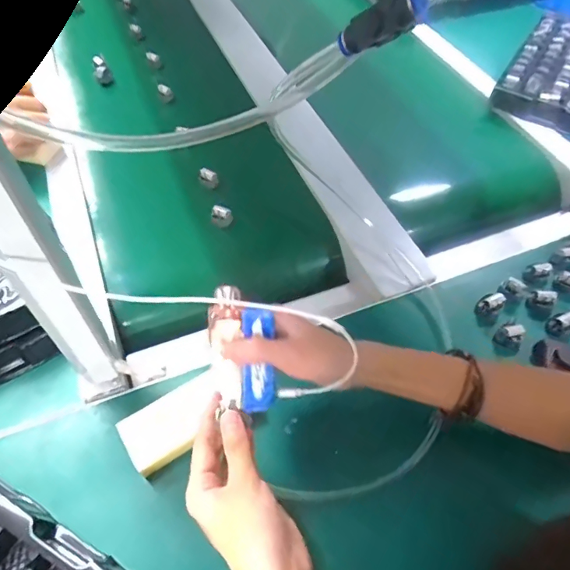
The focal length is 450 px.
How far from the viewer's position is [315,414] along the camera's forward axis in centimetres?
45.0

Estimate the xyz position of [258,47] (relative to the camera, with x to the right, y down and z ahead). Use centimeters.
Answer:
(-5.2, -45.8, 87.3)

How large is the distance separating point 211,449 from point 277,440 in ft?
0.38

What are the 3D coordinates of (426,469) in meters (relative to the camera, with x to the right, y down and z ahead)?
(0.129, 0.168, 0.413)

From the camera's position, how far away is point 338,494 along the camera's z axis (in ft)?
1.32

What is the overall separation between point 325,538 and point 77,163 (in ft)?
1.95

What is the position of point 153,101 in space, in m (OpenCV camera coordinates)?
(-0.227, -0.317, 0.784)

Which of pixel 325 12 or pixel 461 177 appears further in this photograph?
pixel 325 12

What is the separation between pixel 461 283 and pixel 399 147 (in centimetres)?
39.3

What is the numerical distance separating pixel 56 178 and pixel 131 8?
51.0cm

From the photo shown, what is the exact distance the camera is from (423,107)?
0.80 m

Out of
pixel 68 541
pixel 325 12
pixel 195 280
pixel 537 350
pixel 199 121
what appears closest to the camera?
pixel 68 541

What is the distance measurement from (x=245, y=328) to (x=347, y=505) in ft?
0.62

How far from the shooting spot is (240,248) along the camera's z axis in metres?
0.62

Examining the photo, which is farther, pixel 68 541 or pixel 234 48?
pixel 234 48

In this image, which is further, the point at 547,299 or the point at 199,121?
the point at 199,121

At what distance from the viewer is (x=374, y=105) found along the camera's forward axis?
32.15 inches

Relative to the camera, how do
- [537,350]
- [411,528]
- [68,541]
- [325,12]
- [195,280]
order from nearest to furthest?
[68,541], [411,528], [537,350], [195,280], [325,12]

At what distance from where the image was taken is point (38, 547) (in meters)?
0.30

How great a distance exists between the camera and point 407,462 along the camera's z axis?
0.42 m

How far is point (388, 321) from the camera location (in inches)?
20.76

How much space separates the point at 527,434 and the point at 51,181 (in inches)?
26.83

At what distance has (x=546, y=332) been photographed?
0.52m
